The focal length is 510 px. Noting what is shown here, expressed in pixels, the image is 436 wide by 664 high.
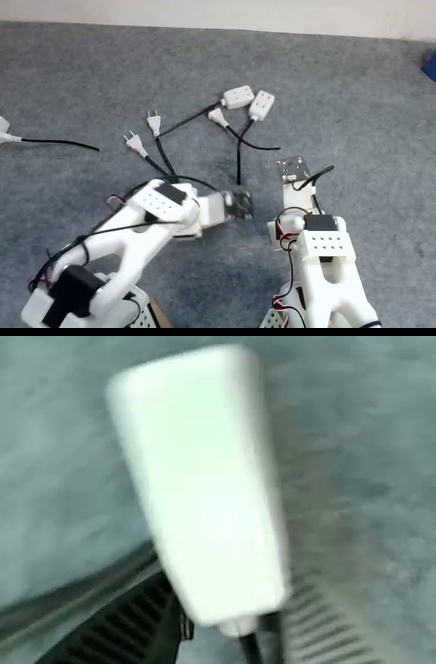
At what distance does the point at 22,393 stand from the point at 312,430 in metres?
0.066

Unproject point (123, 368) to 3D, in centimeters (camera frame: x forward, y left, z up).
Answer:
(11.1, 2.0, 2.8)

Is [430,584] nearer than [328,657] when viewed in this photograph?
No

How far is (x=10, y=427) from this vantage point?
0.120 m

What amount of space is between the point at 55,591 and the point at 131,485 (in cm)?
3.7

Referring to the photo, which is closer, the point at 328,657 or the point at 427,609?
the point at 328,657

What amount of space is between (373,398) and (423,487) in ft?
0.071

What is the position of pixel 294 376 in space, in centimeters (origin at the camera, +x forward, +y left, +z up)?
(10.6, -1.6, 2.6)

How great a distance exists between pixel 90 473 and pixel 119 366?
0.026 metres

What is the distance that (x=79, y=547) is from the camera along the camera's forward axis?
0.128 metres

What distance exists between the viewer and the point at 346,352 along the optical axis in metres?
0.103

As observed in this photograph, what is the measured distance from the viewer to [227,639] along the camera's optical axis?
0.128m

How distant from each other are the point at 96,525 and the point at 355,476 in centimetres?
6.2

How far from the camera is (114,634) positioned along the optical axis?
9.9 cm

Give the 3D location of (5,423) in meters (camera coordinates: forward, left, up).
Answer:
(0.120, 0.050, 0.018)

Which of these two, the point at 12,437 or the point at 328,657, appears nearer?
the point at 328,657

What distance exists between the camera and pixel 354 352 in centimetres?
10.3

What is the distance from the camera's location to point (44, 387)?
11.6cm

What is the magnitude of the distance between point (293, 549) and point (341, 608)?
19mm

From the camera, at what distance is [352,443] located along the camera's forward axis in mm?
108

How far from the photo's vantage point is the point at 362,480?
110 millimetres
